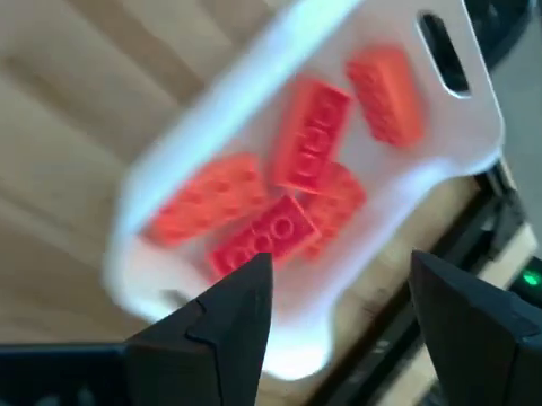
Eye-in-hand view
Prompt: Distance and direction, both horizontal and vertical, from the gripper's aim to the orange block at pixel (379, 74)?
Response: right 1.3 inches, then up 2.0 inches

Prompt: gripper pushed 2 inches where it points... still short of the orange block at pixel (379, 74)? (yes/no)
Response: yes

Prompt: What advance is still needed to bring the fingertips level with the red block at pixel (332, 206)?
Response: roughly 5.2 inches

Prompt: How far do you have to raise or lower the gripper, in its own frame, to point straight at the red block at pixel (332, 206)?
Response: down 1.2 inches

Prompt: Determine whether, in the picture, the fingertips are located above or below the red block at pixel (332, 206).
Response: below

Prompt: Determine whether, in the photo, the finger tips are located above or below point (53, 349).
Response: above

